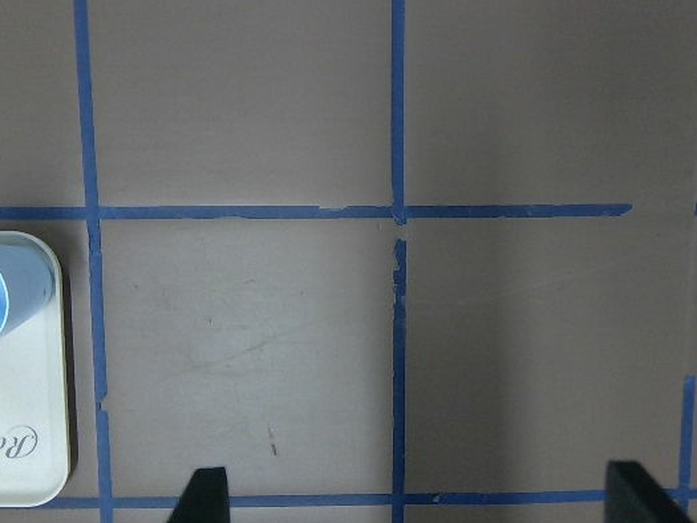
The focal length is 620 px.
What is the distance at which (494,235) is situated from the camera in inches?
19.16

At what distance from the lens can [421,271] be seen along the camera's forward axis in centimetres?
49.1

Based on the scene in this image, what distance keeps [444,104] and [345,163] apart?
8.9 cm

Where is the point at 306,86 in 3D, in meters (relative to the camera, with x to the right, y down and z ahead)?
(-0.033, -0.134, 0.473)

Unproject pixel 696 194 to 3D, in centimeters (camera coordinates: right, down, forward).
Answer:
(27.7, -5.4, 48.2)

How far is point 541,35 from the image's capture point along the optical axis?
468 mm

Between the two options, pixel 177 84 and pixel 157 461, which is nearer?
pixel 177 84

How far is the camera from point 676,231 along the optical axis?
0.486m

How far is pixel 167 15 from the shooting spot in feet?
1.533

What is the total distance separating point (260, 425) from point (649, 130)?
39.0 cm

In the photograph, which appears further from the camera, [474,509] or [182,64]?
[474,509]

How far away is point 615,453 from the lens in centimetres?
50.8

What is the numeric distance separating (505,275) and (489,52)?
0.572ft

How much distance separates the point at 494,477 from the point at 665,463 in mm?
145

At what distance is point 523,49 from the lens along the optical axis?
1.540 feet

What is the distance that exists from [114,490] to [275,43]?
0.383 metres

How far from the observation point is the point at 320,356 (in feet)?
1.638

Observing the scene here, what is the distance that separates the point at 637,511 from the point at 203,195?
41.0 cm

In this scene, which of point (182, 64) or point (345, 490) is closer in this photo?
point (182, 64)

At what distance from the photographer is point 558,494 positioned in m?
0.513

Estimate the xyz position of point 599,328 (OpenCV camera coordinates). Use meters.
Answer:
(0.204, 0.055, 0.496)
